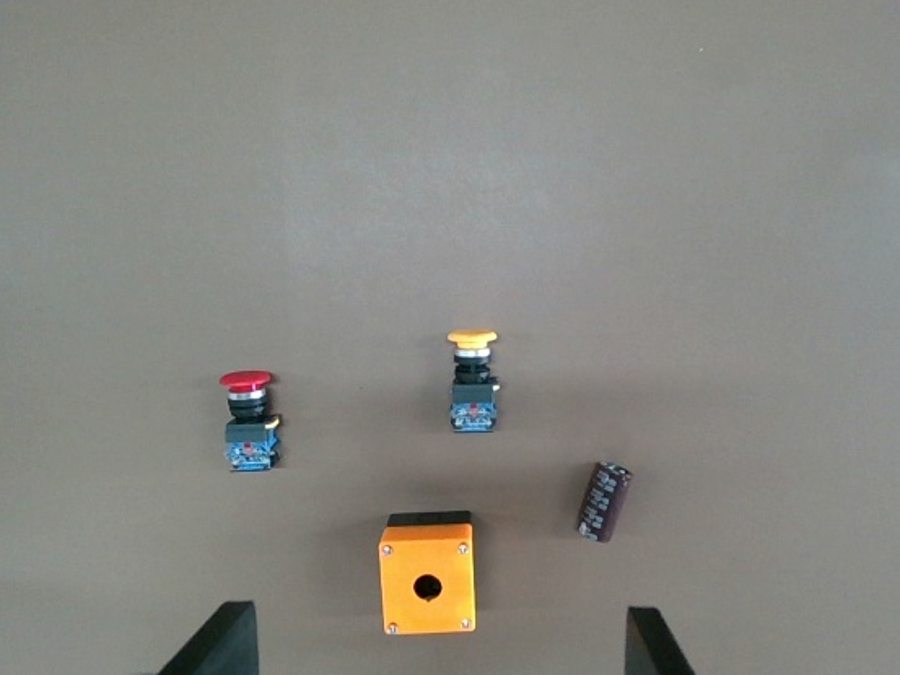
If the gripper fingers can only open to 10 cm, is the orange box at [425, 548] narrow enough to fit between them?
A) Yes
B) No
-> A) Yes
Image-space vertical direction needed to move the red-capped button onto the orange box at [425, 548]: up or down?
A) up
B) down
-> B) down
For a robot that picked up the orange box at [425, 548], which way would it carry it to reach the red-capped button, left or right in the frame?
A) left
B) right
-> A) left
